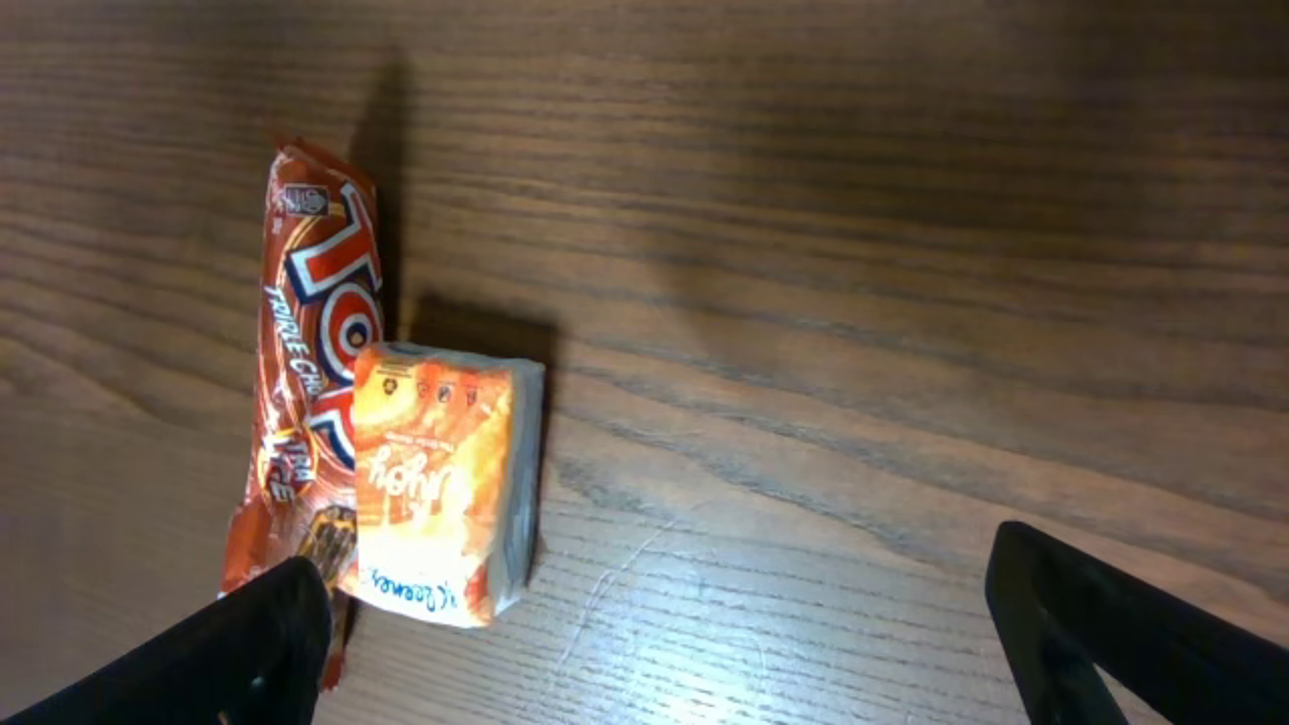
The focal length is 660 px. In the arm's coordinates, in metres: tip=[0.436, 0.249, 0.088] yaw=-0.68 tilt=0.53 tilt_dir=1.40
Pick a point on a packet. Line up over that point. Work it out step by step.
Packet: at (438, 484)
Where the gripper would land: (732, 493)
Gap right in the image ≈ -0.073 m
Gap up in the image ≈ 0.004 m
Image right, in the arm's axes = (cos(yaw), sin(yaw)) = (cos(-0.68), sin(-0.68)) = (0.778, -0.629)
Image up, in the arm's axes = (-sin(yaw), cos(yaw)) = (0.629, 0.778)
Move = gap right × image right + gap up × image up = -0.073 × (0.778, -0.629) + 0.004 × (0.629, 0.778) = (-0.054, 0.049) m
Target = tip + move = (0.436, 0.249) + (-0.054, 0.049) = (0.382, 0.298) m
Length of the move = √((-0.054)² + 0.049²) = 0.073 m
Lined up already (within 0.02 m)? 0.073 ≥ 0.02, so no
